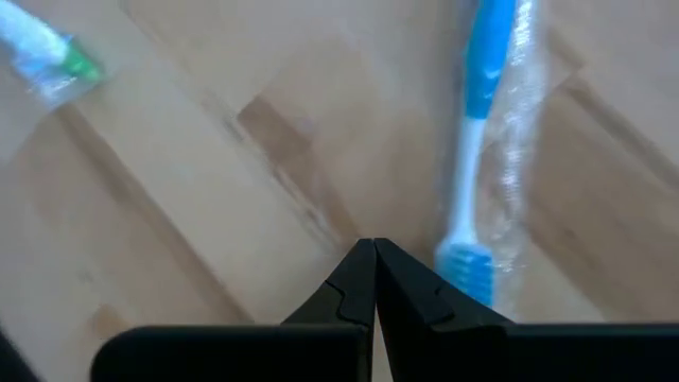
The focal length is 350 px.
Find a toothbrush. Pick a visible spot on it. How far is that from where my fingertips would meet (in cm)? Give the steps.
Where the fingertips would meet: pixel (379, 249), depth ≈ 10.9 cm
Toothbrush: pixel (32, 41), depth ≈ 12.2 cm
Ahead = object depth - fingertip depth = 12.2 - 10.9 = 1.3 cm
Right of the fingertips ≈ -12.2 cm
Down from the fingertips ≈ -7.1 cm
Straight-line distance = sqrt(ahead^2 + right^2 + down^2) = sqrt(1.3^2 + (-12.2)^2 + (-7.1)^2) = 14.2 cm
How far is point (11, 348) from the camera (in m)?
0.13
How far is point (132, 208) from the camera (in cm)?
12.1
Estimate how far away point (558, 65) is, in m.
0.10
